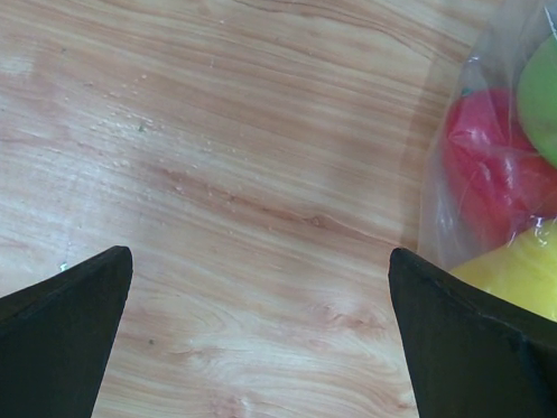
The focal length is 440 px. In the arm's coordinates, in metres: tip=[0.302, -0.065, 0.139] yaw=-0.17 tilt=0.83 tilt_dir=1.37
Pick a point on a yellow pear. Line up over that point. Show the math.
Yellow pear: at (545, 271)
Going straight down, the gripper lands at: (259, 225)
Error right in the picture ~ 0.125 m
Error up in the picture ~ -0.012 m
Picture right, in the arm's axes = (cos(yaw), sin(yaw)) = (cos(-0.17), sin(-0.17)) = (0.986, -0.169)
Picture up, in the arm's axes = (-sin(yaw), cos(yaw)) = (0.169, 0.986)
Move = error right * picture right + error up * picture up = 0.125 * (0.986, -0.169) + (-0.012) * (0.169, 0.986) = (0.121, -0.033) m
New position = tip + move = (0.302, -0.065) + (0.121, -0.033) = (0.423, -0.098) m
Distance to move = sqrt(0.121**2 + (-0.033)**2) = 0.125 m
Lined up to begin with (within 0.02 m)? 0.125 >= 0.02, so no
